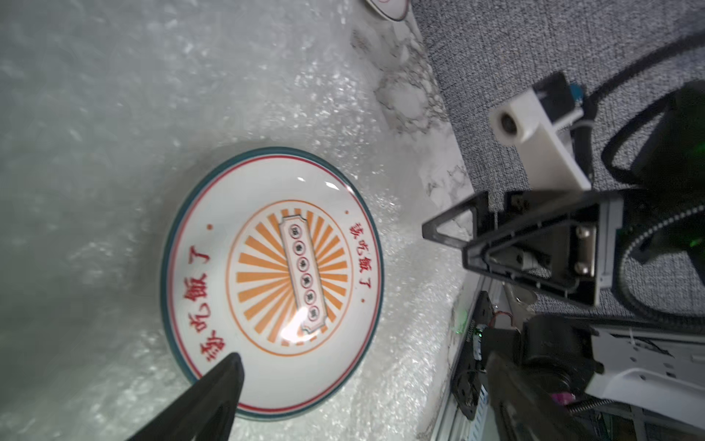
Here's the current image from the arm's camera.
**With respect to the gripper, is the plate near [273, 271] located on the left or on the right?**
Left

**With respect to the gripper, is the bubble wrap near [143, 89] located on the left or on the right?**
Left

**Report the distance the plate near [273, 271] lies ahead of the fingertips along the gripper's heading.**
Roughly 3.4 in

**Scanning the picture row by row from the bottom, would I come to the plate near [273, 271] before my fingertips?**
No

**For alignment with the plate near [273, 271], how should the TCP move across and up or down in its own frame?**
2.5 in left and 1.0 in down

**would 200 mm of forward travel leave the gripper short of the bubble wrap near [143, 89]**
No

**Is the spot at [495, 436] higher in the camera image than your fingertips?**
No

